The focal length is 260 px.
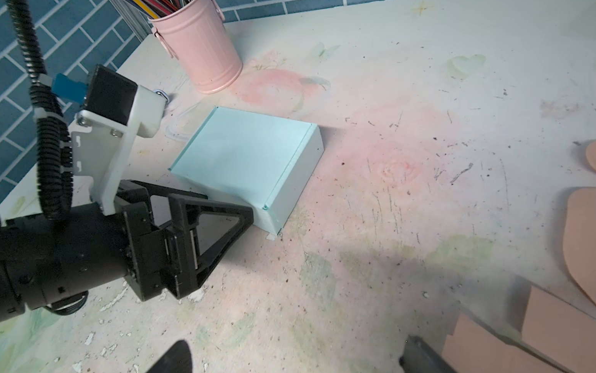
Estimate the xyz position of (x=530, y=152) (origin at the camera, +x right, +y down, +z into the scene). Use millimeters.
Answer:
(207, -28, 239)

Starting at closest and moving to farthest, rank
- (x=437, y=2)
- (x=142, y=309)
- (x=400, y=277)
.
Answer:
(x=400, y=277) < (x=142, y=309) < (x=437, y=2)

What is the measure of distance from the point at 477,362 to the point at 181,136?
42.8cm

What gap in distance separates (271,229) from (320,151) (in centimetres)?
10.1

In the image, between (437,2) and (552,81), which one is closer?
(552,81)

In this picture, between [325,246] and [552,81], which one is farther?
[552,81]

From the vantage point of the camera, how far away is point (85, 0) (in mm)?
624

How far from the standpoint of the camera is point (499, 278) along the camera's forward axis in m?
0.194

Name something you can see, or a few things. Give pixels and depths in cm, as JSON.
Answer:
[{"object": "box", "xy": [249, 153], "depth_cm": 28.1}]

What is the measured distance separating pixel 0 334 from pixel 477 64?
65.4 centimetres

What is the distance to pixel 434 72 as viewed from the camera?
0.323m

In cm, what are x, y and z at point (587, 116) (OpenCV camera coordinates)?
(25.8, -5.9, 24.1)

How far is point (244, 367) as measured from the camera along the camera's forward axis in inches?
8.25

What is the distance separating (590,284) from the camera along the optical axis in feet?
0.565

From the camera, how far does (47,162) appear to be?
15.5 centimetres

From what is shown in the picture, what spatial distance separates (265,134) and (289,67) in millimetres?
181

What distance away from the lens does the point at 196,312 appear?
9.76 inches

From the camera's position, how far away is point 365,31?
41.1cm
